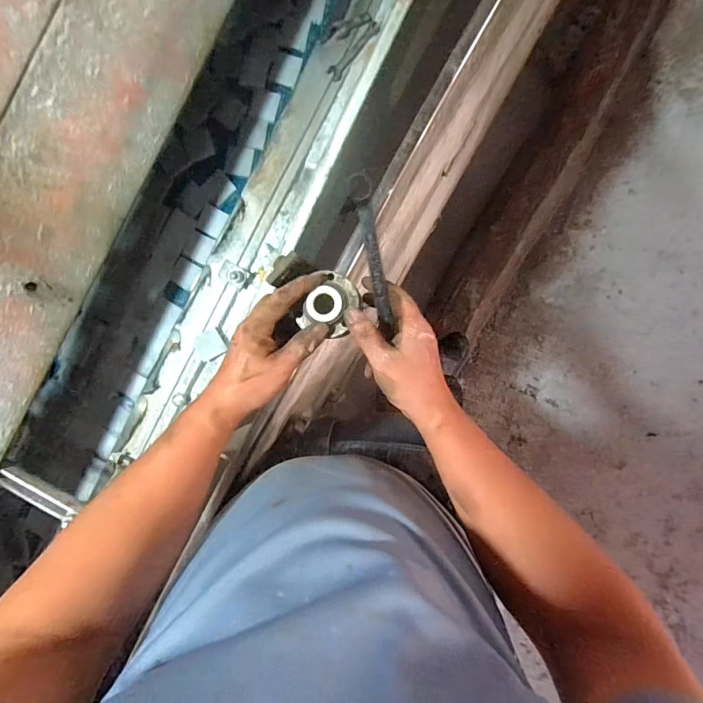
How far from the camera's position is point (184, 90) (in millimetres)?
488

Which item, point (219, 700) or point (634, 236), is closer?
point (219, 700)

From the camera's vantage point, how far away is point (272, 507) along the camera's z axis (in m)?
0.312

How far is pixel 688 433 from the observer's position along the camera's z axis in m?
1.140

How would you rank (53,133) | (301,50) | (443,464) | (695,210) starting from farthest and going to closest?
(695,210), (301,50), (53,133), (443,464)

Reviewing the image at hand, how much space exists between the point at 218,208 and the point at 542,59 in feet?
3.036

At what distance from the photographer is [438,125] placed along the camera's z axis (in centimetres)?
44.1

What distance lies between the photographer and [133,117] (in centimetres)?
46.6

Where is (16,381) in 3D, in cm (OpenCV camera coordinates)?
(-42.2, 3.7, 49.2)

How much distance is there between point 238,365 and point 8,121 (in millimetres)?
351

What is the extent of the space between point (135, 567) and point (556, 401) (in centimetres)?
119.9

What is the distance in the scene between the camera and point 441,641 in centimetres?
21.2

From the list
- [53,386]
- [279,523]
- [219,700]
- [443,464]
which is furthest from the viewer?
[53,386]

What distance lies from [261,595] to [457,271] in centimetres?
100.7

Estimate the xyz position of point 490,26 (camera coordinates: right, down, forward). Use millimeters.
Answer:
(144, -337, 405)

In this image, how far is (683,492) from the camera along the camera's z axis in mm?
1153

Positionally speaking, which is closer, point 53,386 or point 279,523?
point 279,523

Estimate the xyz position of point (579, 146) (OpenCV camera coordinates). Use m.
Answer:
(0.594, -0.536, 1.017)

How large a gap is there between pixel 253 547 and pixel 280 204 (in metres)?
0.535

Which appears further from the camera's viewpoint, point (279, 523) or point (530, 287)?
point (530, 287)

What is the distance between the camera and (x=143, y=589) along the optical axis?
0.295 metres

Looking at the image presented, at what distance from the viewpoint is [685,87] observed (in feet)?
3.360

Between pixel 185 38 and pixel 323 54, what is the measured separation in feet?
0.736
